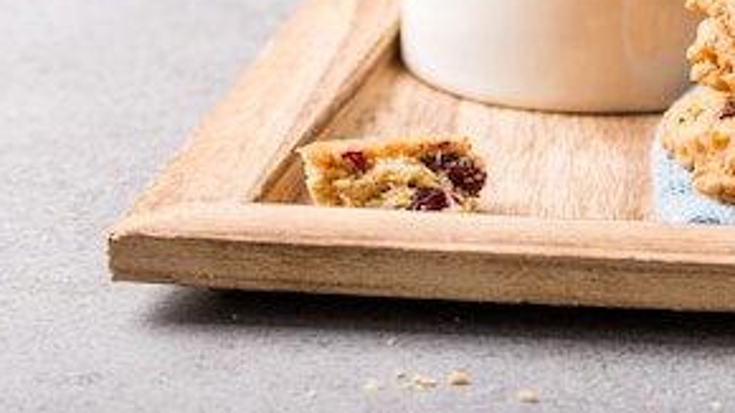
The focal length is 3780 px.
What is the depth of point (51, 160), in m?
0.70
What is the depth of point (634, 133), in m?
0.70
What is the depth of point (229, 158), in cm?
66.3
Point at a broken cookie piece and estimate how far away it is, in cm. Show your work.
Location: (394, 173)
Endpoints: (305, 171), (485, 176)
Size in the image = √((485 − 305)² + (176 − 171)²) = 180 px
Physical size ≈ 3.1 cm
Distance = focal length × physical size ÷ size in the image = 3780 × 3.1 ÷ 180 = 65.1 cm
